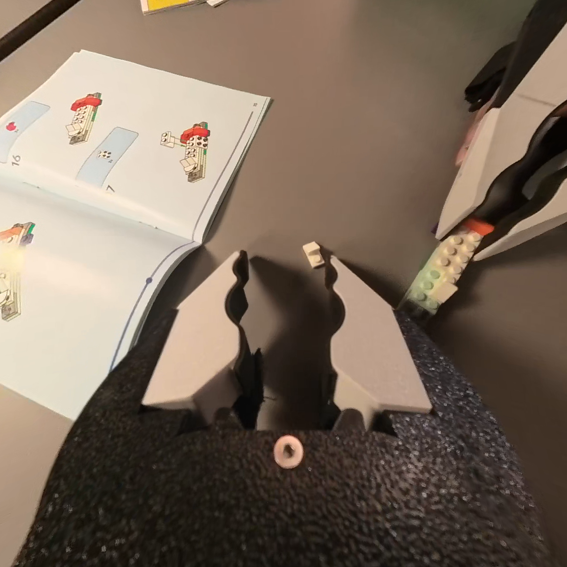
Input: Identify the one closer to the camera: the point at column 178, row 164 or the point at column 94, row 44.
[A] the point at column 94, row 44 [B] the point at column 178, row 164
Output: B
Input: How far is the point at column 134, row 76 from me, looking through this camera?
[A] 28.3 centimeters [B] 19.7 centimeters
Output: B
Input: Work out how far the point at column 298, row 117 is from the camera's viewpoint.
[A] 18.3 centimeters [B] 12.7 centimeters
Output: A
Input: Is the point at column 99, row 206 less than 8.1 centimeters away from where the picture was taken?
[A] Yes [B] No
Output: B
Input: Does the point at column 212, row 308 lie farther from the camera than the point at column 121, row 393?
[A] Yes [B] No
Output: A
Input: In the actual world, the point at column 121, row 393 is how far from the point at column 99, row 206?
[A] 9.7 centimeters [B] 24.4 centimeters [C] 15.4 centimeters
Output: C
